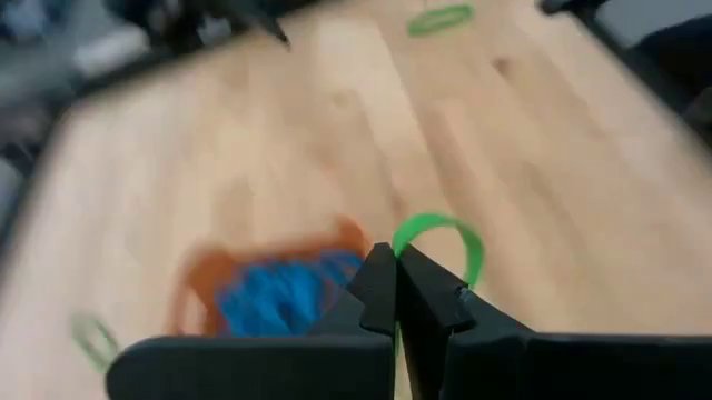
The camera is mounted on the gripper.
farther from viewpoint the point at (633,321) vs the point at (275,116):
The point at (275,116).
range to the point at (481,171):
31.3 cm.
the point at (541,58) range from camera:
35.7 cm.
